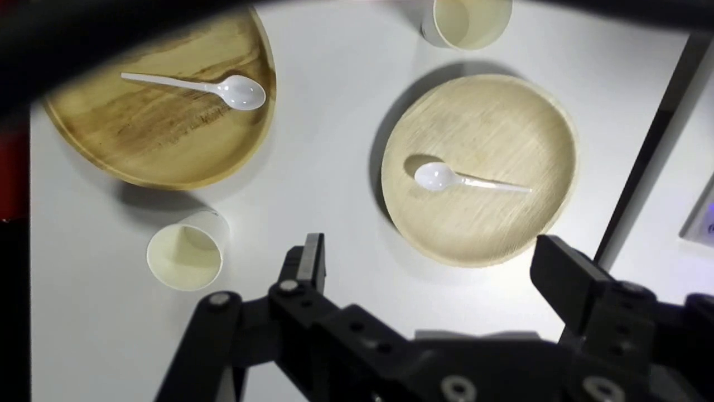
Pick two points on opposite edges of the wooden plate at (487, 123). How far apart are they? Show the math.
Real span ≈ 23.9 cm
Edge pixels: (402, 234), (556, 101)
Span in the image = √((556 − 402)² + (234 − 101)²) = 203 px
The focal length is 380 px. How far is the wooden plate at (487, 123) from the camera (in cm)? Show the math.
Distance from the camera = focal length × real span / span in the image = 380 × 23.9 / 203 = 44.7 cm
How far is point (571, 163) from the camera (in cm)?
47.8
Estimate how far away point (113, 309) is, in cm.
51.4
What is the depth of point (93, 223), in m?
0.478
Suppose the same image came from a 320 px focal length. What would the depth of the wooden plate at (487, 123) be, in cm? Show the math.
Distance from the camera = focal length × real span / span in the image = 320 × 23.9 / 203 = 37.7 cm
